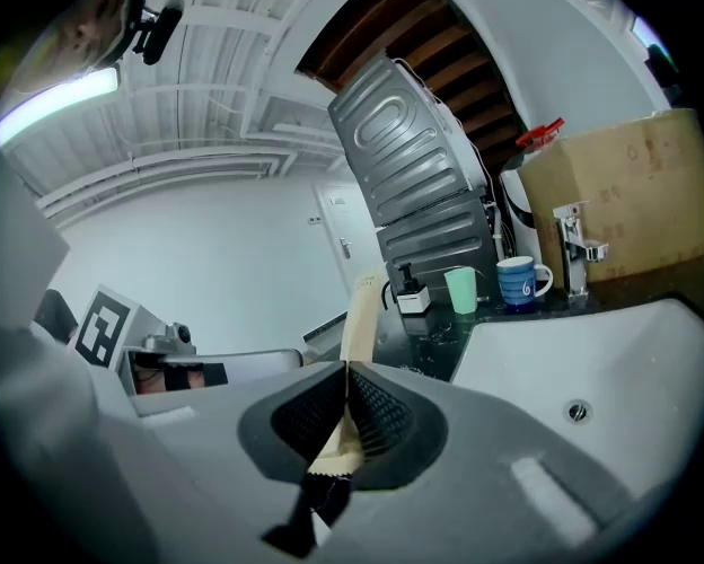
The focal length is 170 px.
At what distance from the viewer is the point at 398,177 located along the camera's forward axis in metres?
0.651

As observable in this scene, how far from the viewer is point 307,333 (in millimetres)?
1977

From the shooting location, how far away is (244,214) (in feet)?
5.545

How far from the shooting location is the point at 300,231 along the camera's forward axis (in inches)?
83.38

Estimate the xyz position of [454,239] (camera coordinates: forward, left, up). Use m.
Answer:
(0.587, -0.393, 0.162)

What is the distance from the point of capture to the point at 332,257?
7.749 ft

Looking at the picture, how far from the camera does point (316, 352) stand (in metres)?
1.759

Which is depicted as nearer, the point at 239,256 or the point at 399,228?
the point at 399,228

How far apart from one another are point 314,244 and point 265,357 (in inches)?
87.29

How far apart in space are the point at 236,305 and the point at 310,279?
0.915m

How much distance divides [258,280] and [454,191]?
186.0cm

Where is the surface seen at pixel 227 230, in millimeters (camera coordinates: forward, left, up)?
(1562, 1351, 551)

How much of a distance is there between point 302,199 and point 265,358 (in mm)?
2498

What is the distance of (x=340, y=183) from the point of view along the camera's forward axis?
8.809ft

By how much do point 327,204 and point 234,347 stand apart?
2254mm

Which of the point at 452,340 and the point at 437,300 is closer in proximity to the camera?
the point at 452,340

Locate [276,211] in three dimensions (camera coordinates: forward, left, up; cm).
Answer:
(194.6, 94.3, 88.4)

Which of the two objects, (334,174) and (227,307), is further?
(334,174)

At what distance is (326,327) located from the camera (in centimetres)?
215.0

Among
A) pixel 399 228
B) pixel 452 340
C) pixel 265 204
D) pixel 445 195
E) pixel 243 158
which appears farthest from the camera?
pixel 265 204

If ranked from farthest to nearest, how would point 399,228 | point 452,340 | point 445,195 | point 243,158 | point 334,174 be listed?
point 334,174
point 243,158
point 399,228
point 445,195
point 452,340

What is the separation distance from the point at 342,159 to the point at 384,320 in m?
2.712

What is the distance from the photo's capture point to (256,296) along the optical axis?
168.7cm
